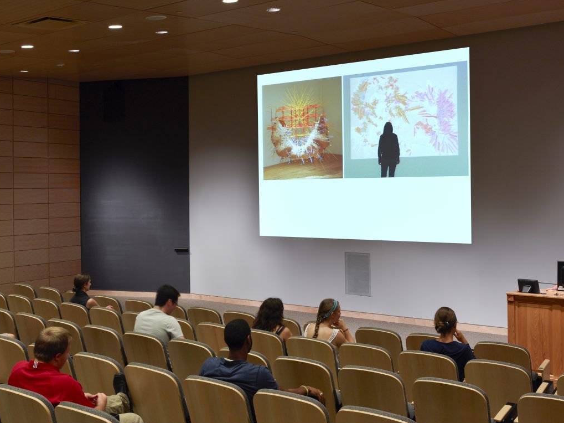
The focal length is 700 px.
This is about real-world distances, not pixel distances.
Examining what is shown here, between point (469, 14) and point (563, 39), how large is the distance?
4.81 feet

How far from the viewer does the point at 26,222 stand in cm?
1252

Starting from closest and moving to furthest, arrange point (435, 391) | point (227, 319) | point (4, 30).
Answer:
point (435, 391), point (227, 319), point (4, 30)

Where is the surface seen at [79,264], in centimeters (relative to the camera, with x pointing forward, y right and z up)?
(1339, -391, -103)

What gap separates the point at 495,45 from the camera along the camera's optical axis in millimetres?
9319

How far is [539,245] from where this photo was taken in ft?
30.0

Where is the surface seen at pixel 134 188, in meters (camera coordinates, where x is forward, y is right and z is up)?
(12.92, -2.75, 0.43)

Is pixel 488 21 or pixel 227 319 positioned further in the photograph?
pixel 488 21

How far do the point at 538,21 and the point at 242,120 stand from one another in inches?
196

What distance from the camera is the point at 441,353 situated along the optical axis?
16.1 ft

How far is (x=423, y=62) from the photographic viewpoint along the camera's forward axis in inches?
383

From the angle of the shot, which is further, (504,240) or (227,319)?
(504,240)

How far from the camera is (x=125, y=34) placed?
28.8ft

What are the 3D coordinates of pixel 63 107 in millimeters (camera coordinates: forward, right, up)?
(13024, -4131, 1976)

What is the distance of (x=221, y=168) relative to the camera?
12143mm

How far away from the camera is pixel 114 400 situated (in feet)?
13.0

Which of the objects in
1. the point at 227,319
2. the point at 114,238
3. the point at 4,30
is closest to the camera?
the point at 227,319

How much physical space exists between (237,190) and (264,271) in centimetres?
147

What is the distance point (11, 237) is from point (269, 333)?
334 inches

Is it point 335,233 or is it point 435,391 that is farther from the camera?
point 335,233

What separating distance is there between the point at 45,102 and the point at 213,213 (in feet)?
12.5

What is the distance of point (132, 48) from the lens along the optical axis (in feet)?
32.2

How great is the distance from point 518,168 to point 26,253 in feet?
27.8
